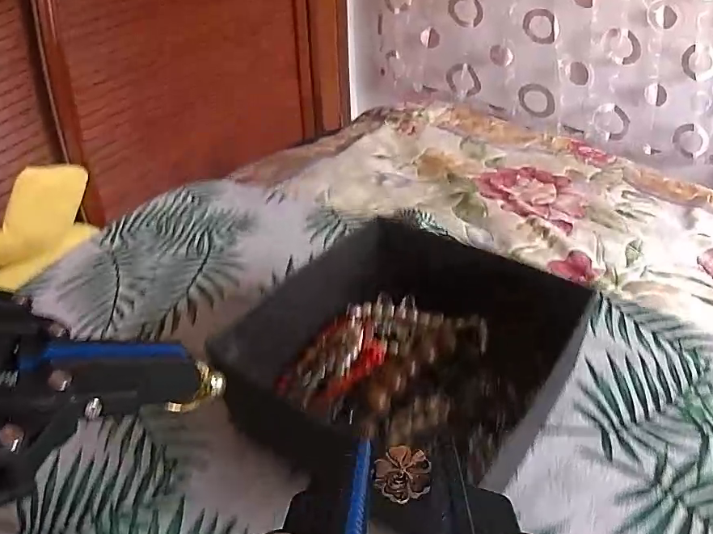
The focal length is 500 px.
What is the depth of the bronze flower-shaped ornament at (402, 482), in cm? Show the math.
True size ≈ 1.6 cm
Edge pixels: (402, 444), (402, 505)
Size in the image = 505 − 444 = 61 px
Depth = focal length × true size / size in the image = 500 × 1.6 / 61 = 13.1 cm
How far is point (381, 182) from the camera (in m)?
1.013
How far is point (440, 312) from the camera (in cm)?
27.1
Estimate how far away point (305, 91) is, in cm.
124.8
